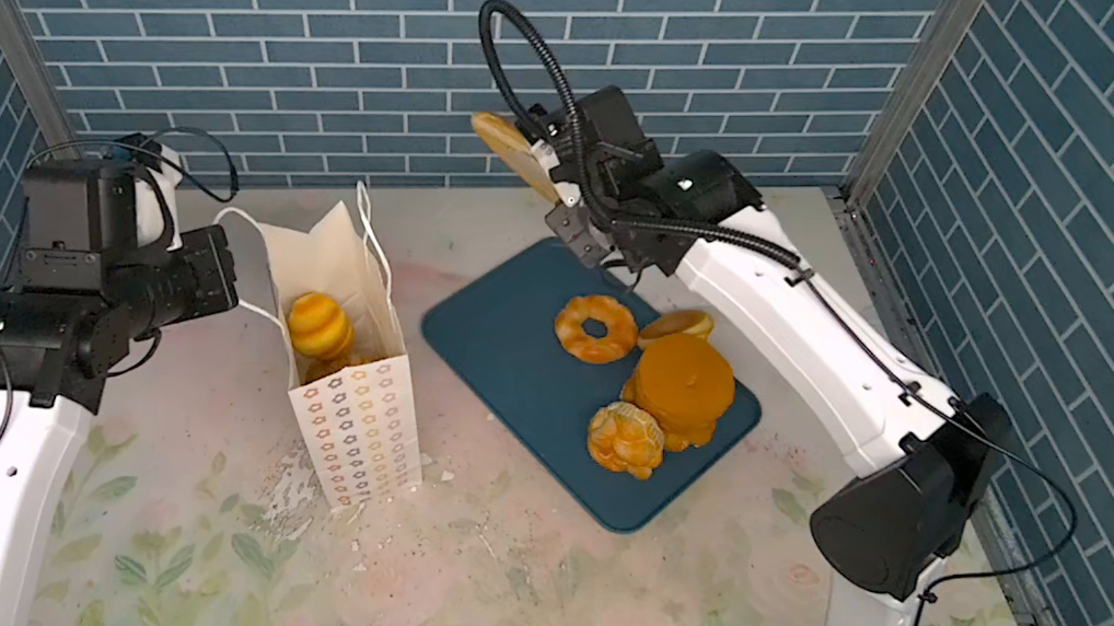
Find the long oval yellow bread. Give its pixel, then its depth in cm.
(321, 334), 89.7 cm
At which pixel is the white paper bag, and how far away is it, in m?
(350, 370), 0.724 m
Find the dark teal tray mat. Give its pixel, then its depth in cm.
(500, 328), 106.9 cm
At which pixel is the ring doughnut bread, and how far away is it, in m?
(623, 329), 1.047 m
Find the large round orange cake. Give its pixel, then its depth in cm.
(686, 382), 92.3 cm
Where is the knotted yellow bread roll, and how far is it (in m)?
(625, 437), 0.893 m
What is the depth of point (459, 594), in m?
0.858
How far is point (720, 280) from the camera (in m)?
0.538
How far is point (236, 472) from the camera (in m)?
0.953
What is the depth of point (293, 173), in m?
1.278
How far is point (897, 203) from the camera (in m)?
1.195
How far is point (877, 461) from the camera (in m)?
0.493
